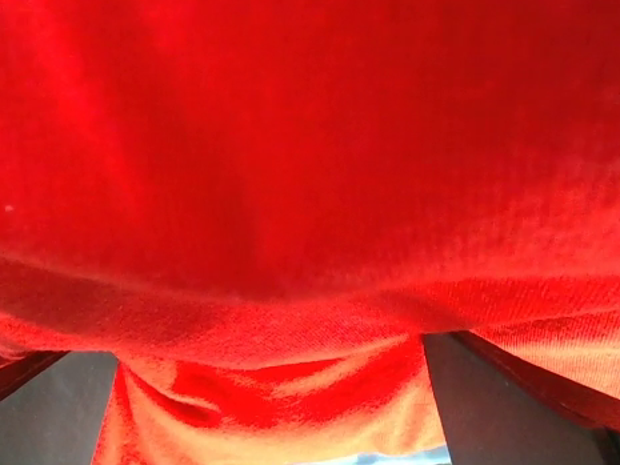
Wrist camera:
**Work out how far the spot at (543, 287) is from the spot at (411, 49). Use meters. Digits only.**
0.058

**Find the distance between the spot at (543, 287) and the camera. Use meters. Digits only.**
0.114

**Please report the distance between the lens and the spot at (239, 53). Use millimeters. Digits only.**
92

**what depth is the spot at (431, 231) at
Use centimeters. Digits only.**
10.0

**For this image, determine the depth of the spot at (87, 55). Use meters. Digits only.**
0.090

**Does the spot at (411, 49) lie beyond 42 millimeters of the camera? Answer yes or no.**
Yes.

